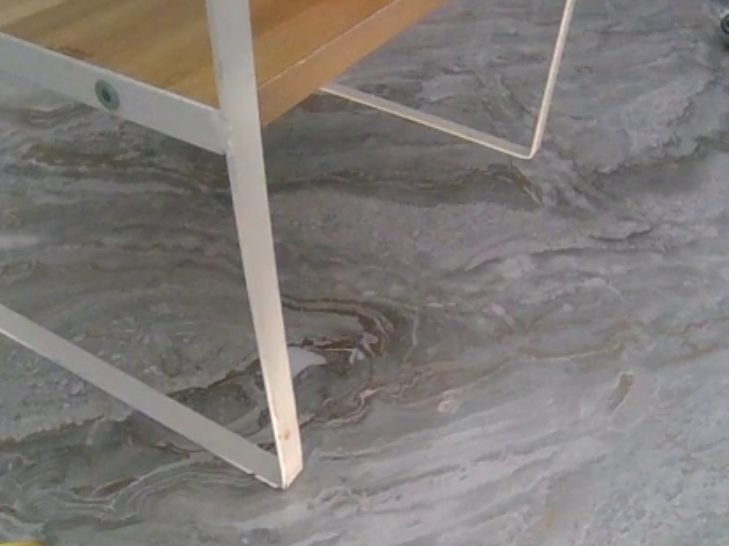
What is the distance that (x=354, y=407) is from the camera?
0.981 feet

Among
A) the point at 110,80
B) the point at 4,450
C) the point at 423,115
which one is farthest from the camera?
the point at 423,115

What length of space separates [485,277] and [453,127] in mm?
150

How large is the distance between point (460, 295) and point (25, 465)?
0.696ft

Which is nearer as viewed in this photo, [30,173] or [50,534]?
[50,534]

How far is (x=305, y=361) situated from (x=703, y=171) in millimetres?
303

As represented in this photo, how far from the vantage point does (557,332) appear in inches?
13.27

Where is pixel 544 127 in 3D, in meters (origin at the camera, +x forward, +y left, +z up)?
(0.485, -0.126, 0.101)

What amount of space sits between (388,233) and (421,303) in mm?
58

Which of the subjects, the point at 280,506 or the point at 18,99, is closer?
the point at 280,506

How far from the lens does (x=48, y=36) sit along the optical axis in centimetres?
19.0

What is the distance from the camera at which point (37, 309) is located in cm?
33.7

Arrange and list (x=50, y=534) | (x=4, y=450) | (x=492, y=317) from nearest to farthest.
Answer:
1. (x=50, y=534)
2. (x=4, y=450)
3. (x=492, y=317)

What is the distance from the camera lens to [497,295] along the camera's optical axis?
356mm

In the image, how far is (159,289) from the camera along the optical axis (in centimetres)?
35.1

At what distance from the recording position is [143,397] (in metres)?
0.298

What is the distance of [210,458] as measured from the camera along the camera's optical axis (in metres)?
0.277

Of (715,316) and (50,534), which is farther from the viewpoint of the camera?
(715,316)

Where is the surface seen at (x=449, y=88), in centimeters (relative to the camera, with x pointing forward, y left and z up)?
(52.3, -6.4, 13.7)

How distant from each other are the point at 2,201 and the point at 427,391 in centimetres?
27.0

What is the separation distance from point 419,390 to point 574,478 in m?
0.076

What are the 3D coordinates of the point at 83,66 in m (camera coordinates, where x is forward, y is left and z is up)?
(0.177, 0.070, 0.051)

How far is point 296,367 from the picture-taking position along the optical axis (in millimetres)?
315
